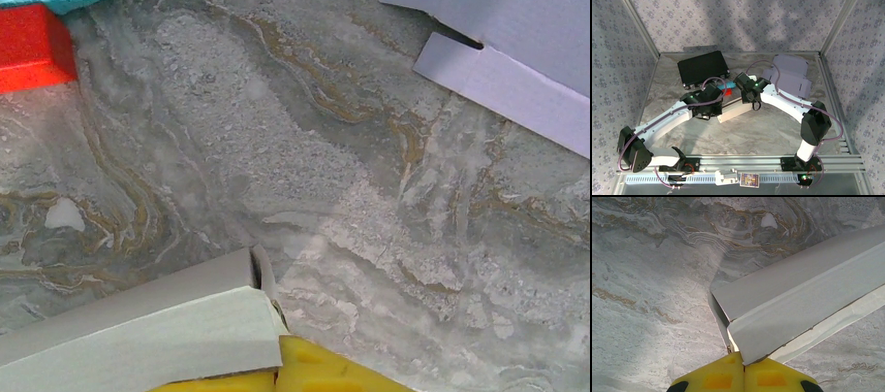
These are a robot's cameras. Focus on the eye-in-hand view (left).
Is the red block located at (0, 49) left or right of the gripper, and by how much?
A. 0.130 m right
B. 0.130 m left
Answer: B
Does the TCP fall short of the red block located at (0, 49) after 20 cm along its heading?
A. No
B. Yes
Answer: A
